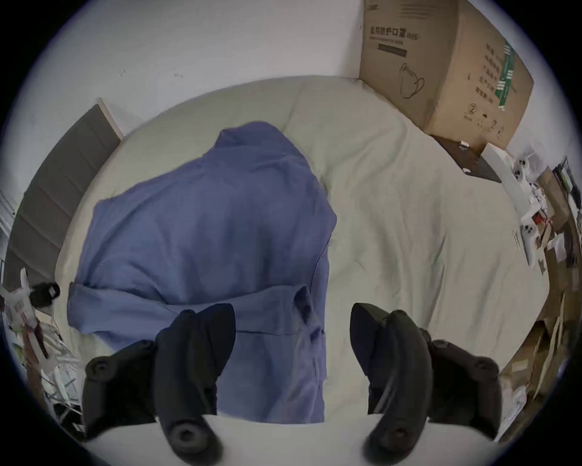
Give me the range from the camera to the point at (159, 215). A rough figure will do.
approximately 233 mm
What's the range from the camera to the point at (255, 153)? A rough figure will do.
approximately 260 mm
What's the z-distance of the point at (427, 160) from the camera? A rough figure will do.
approximately 267 mm
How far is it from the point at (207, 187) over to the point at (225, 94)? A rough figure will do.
approximately 608 mm
